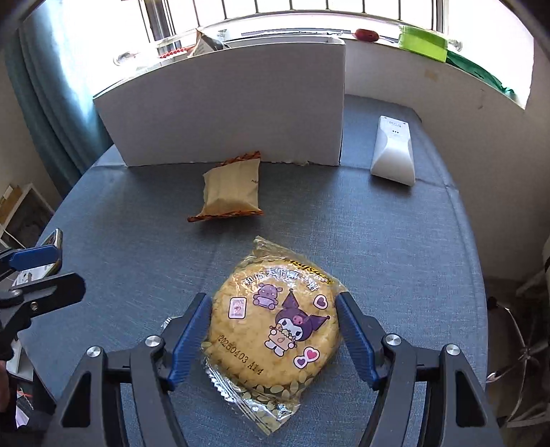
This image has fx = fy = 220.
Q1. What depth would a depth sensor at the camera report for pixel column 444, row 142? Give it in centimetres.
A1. 35.3 cm

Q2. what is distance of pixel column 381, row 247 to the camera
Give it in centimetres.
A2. 14.6 cm

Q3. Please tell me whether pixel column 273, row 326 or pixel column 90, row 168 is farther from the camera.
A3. pixel column 90, row 168

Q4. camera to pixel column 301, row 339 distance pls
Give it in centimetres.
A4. 9.7 cm

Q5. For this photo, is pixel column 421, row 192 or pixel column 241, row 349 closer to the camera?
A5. pixel column 241, row 349

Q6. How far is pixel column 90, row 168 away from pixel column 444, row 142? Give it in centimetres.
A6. 72.0 cm

